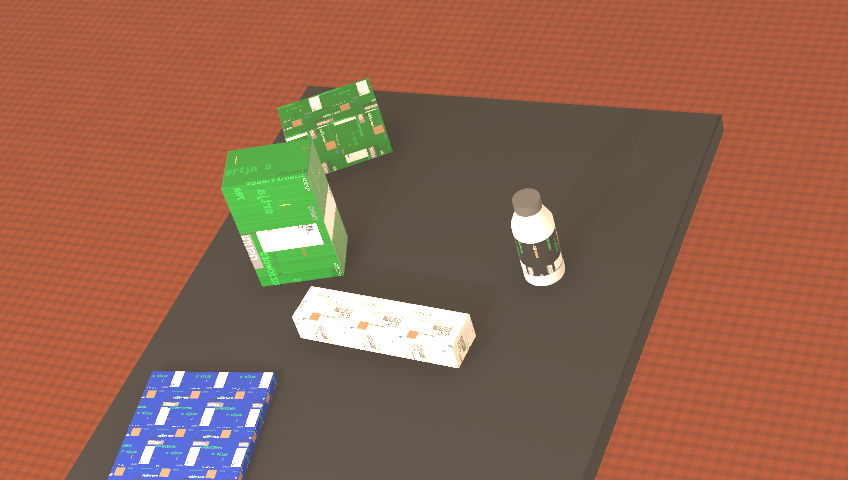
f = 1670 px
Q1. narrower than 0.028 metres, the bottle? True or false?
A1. false

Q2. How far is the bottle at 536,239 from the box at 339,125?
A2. About 0.34 metres apart.

